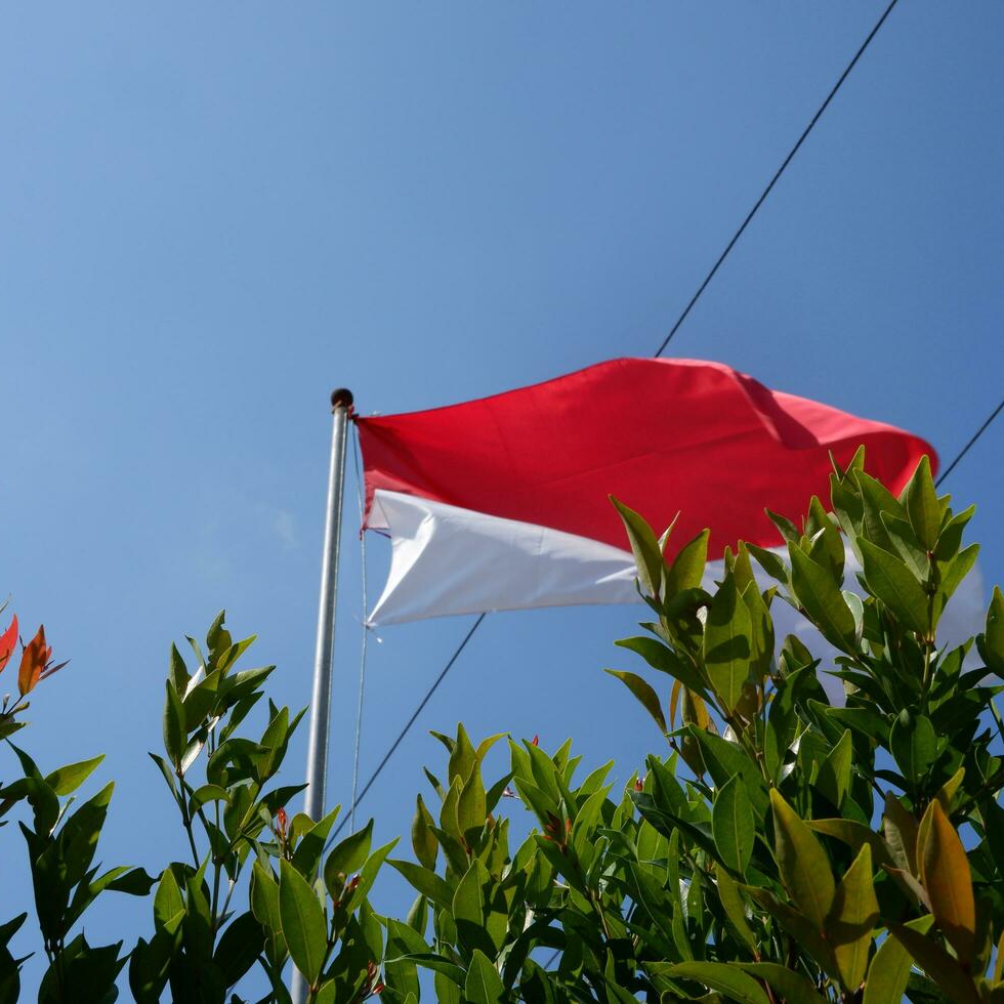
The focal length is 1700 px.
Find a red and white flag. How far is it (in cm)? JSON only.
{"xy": [582, 453], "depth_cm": 377.3}
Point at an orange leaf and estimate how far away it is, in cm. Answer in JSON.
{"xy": [947, 881], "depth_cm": 64.6}
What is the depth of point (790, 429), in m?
3.83
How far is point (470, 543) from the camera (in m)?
3.41
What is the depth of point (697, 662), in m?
0.95
